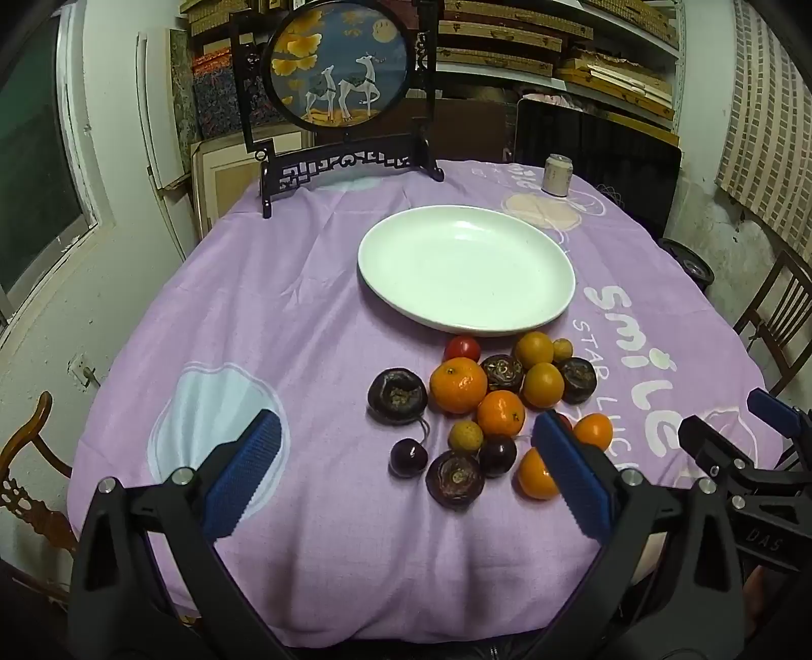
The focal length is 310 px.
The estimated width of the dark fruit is 4.4 centimeters.
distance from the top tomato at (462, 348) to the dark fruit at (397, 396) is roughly 7.0 centimeters
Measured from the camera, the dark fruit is 22.7 centimeters away.
